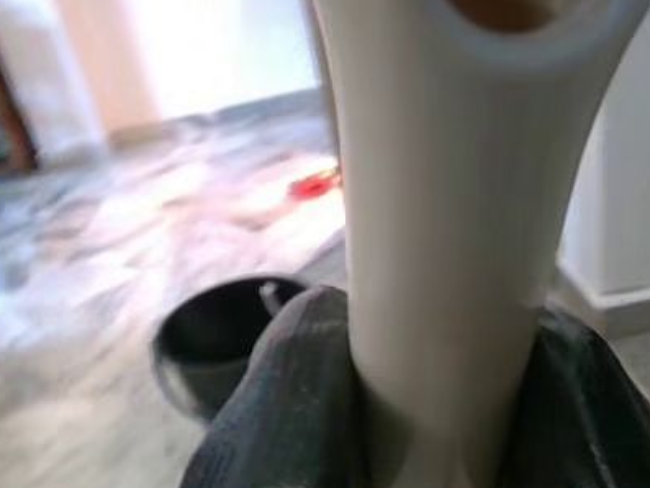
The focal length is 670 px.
Give the depth of the broom handle located at (454, 292) relative to the camera.
0.063 m.

Give the depth of the spot at pixel (500, 279) relative to the camera.
0.063 m.

Give the depth of the spot at pixel (585, 95) relative to the camera.
0.062 m.

Give the depth of the spot at pixel (501, 282) relative to the camera.
0.064 m.

